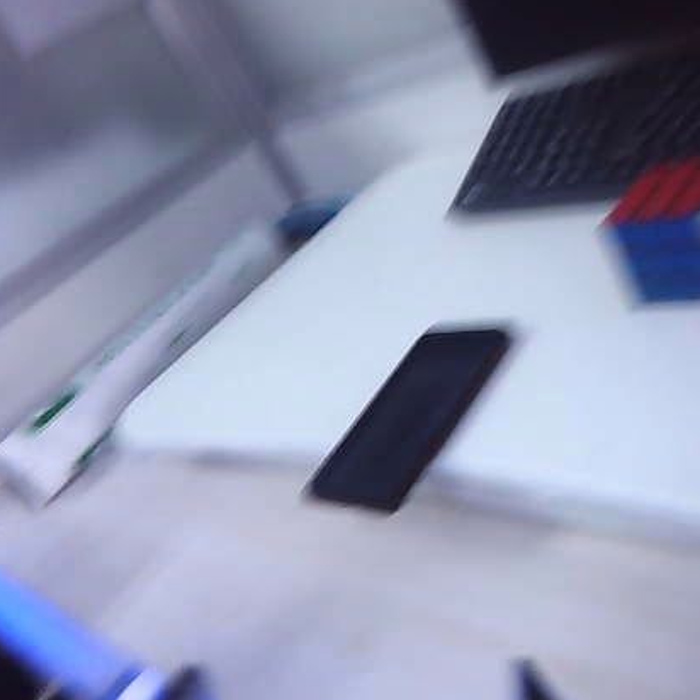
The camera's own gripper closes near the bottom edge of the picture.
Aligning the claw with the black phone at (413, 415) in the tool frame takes 0.5 in left and 6.9 in down.
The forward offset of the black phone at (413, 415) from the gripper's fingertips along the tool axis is 12.0 in.
